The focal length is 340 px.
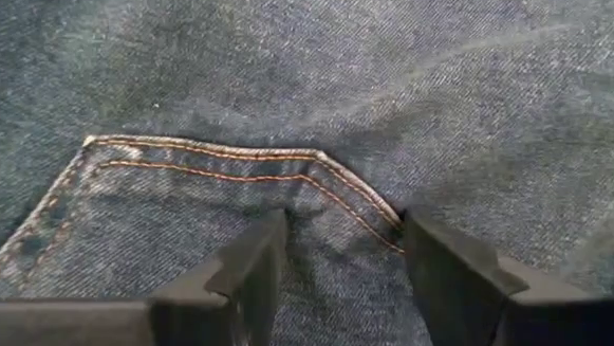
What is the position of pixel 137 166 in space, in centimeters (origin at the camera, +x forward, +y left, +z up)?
(10.9, 5.4, 0.2)

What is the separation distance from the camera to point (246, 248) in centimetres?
7.8

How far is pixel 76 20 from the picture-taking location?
0.112m

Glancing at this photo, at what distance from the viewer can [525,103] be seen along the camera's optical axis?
11.0cm

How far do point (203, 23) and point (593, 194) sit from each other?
140 millimetres

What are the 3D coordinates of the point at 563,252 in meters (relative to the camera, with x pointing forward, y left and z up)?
(0.110, -0.084, -0.026)

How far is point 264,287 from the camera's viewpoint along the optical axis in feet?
0.258

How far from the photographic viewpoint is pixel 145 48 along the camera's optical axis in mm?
111

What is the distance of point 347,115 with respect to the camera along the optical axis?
10.8 centimetres

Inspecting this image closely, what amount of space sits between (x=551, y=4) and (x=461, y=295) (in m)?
0.108

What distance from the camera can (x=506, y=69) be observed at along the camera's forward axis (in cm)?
11.0

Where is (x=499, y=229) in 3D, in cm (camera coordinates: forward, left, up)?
(10.9, -6.2, -1.8)

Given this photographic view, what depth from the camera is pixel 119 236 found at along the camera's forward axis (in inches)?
4.31

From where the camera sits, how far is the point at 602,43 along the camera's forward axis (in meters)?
0.112

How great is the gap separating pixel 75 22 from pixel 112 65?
0.063ft

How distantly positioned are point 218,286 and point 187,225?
0.176 feet

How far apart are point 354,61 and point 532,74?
0.059 m

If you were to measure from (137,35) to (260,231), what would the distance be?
2.99 inches
